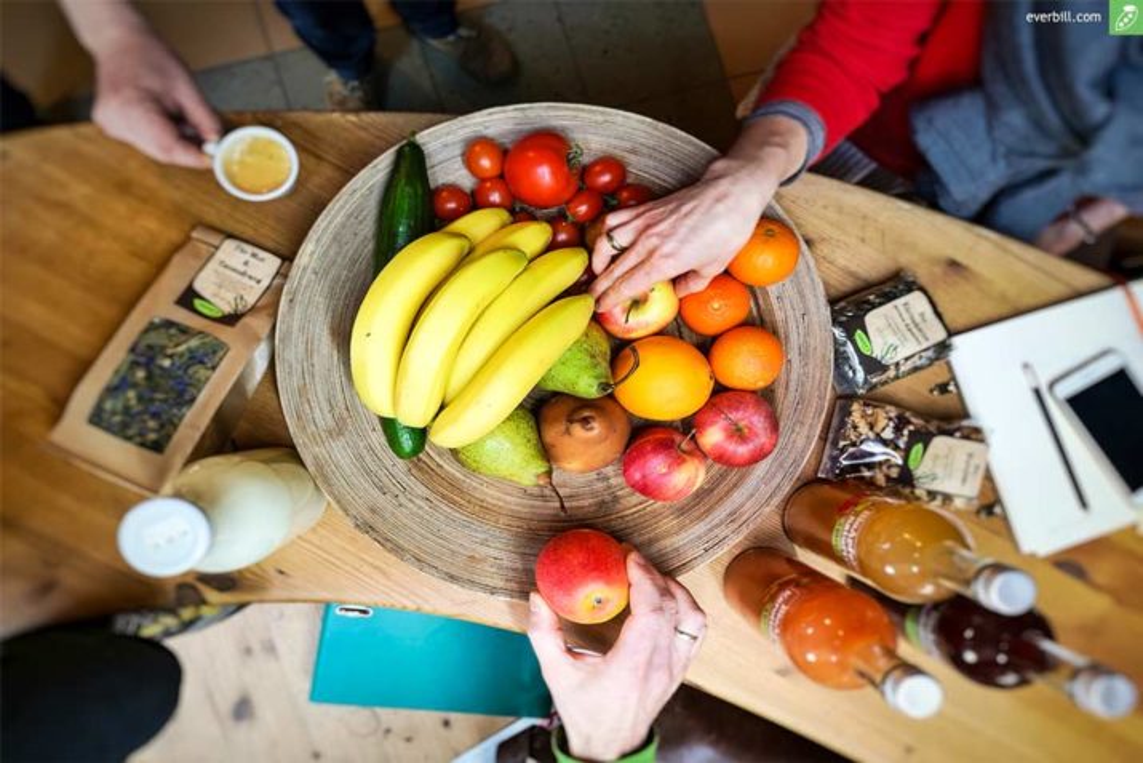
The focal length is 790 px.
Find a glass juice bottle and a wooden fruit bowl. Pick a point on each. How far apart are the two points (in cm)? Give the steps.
Glass juice bottle: pixel (902, 546), depth ≈ 60.5 cm
Wooden fruit bowl: pixel (493, 507), depth ≈ 66.9 cm
Offset across the image ≈ 32.0 cm
Depth offset = 66.9 − 60.5 = 6.4 cm
Distance = √(offset across the image² + depth offset²) = √(32.0² + 6.4²) = 32.6 cm
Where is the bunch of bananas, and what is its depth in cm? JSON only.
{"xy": [465, 325], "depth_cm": 63.1}
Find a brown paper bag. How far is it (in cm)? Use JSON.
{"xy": [178, 363], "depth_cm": 66.9}
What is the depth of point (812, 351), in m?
0.677
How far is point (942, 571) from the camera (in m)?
0.586
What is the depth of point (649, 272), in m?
0.646
